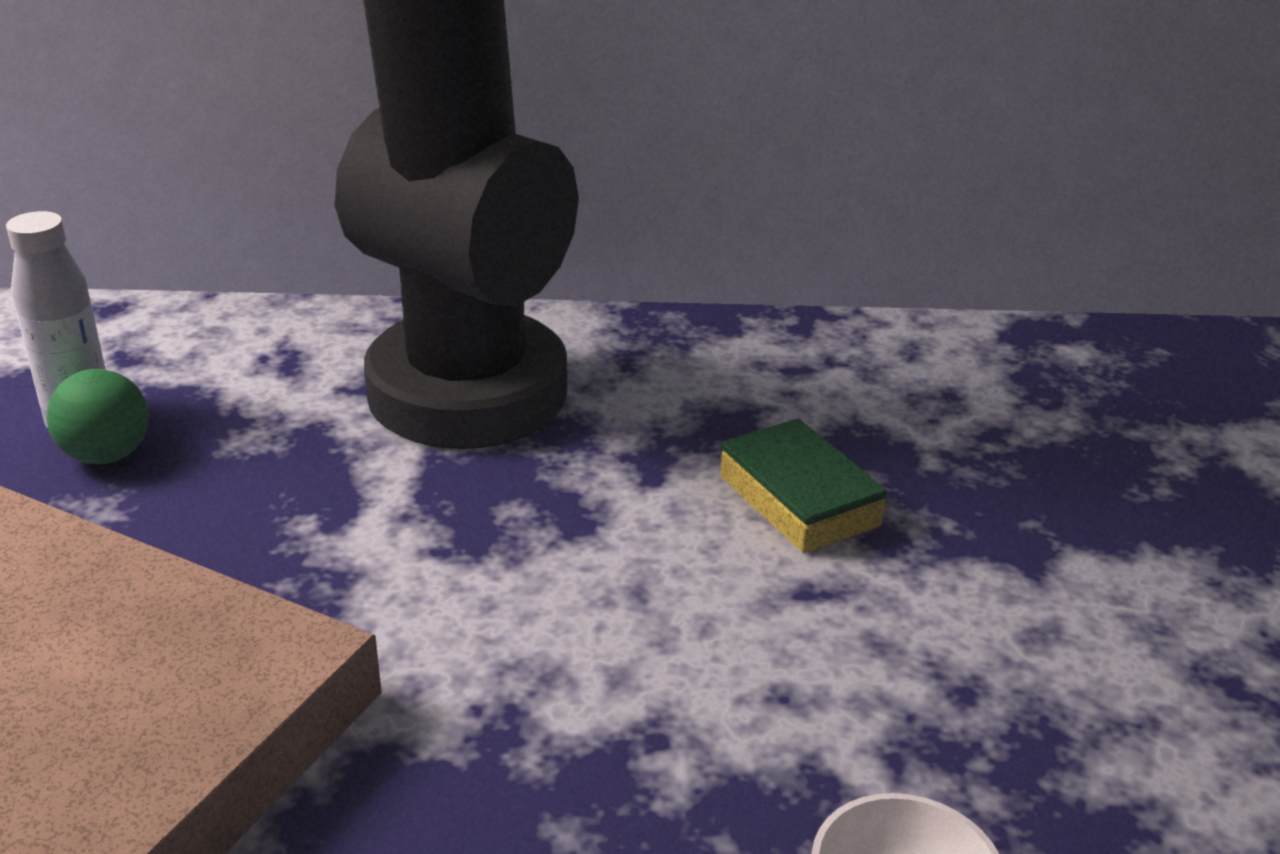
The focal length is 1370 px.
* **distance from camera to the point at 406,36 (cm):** 72.5
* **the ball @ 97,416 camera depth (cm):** 79.0
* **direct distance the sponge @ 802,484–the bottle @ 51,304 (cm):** 45.1
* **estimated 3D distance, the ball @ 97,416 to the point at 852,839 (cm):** 48.9
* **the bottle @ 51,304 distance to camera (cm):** 80.4
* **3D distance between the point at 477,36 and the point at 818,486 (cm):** 31.0
